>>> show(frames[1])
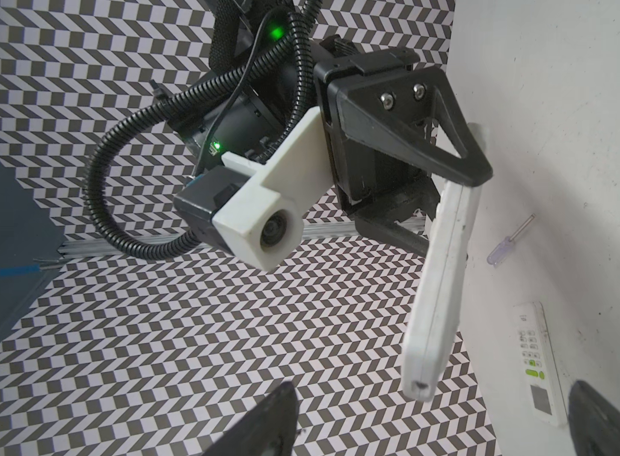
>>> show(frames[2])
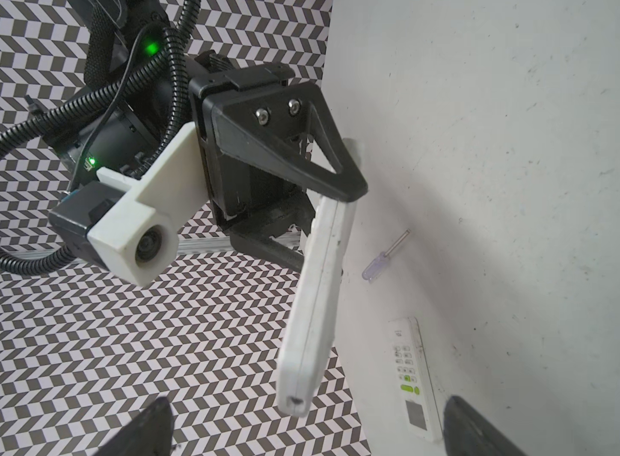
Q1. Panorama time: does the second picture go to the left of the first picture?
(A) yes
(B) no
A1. (B) no

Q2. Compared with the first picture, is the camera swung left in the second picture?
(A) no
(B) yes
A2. (A) no

